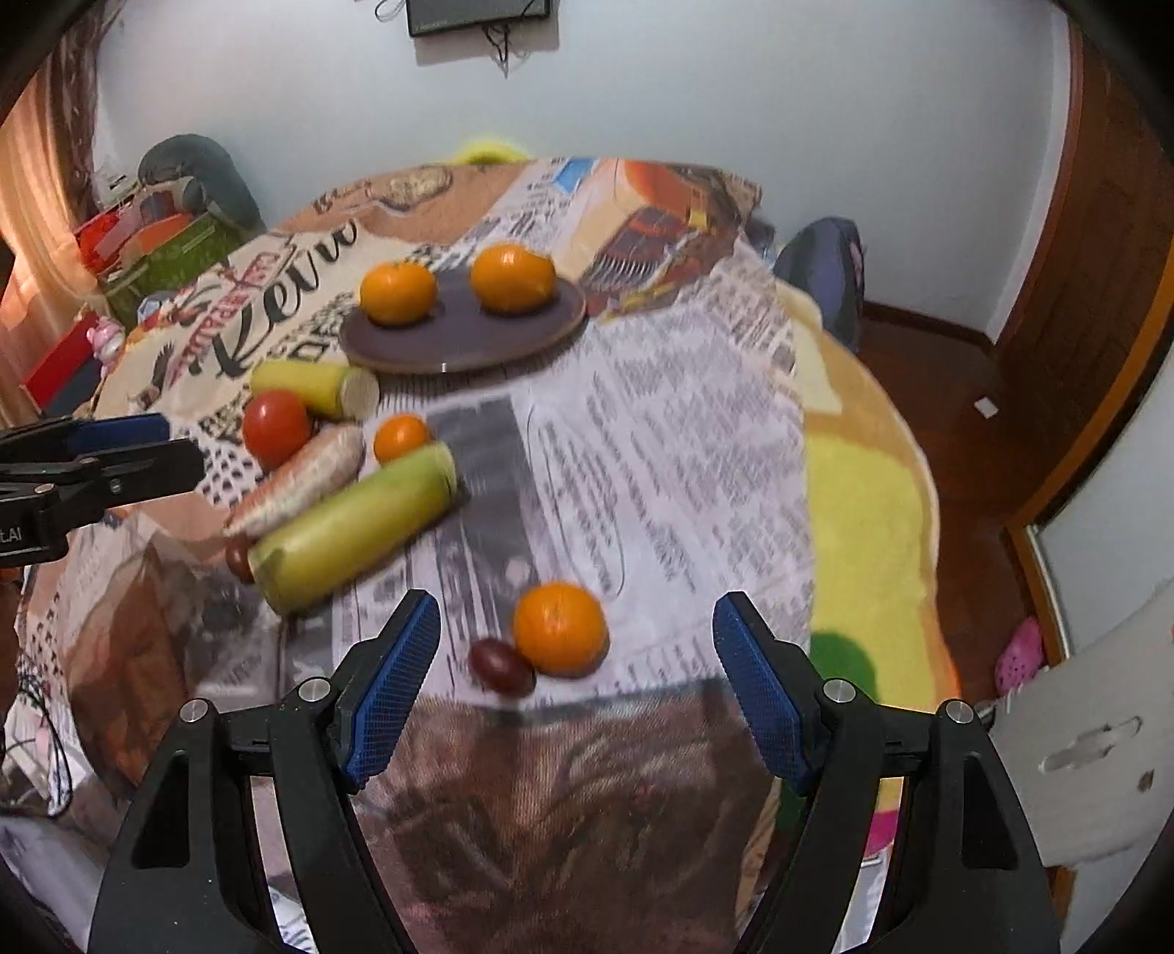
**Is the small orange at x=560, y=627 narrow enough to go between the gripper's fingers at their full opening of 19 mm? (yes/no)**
no

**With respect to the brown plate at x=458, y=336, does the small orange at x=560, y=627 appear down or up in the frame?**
down

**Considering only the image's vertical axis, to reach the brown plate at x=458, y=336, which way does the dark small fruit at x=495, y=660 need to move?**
up

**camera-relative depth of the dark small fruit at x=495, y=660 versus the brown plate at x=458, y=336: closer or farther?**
closer

